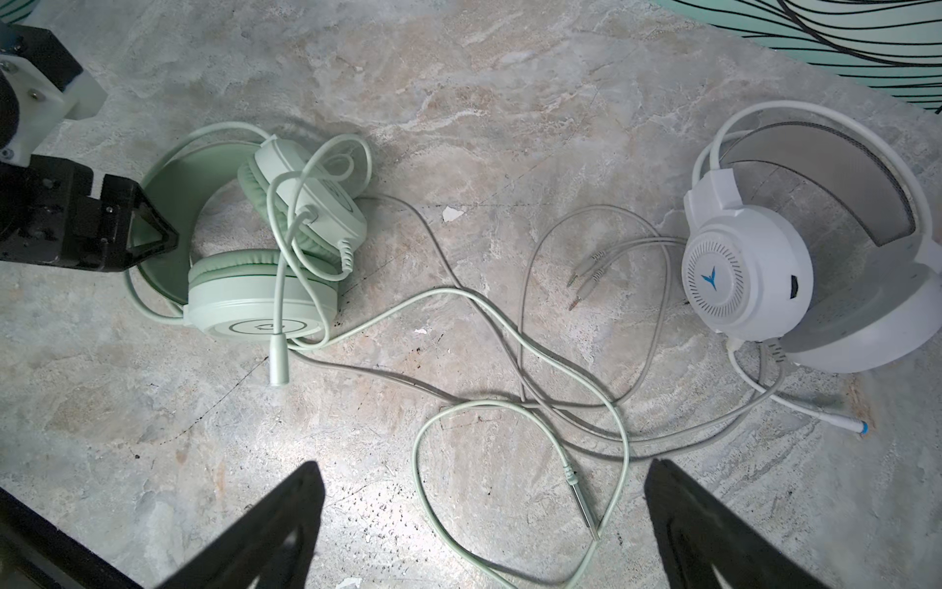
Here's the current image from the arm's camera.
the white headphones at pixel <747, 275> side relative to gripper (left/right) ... right
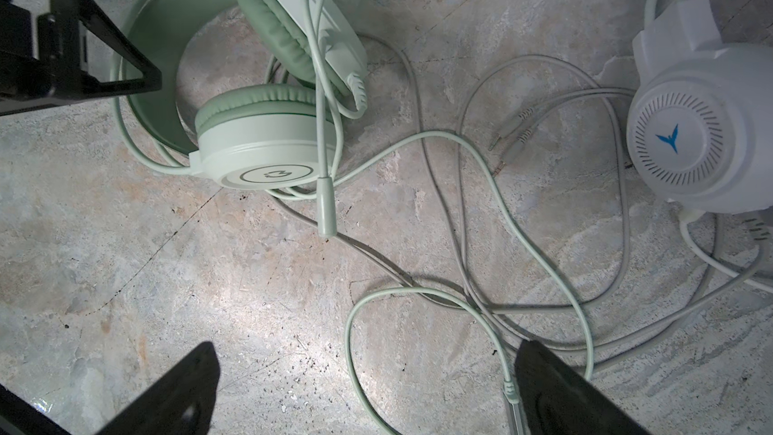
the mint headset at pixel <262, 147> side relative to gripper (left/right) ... left
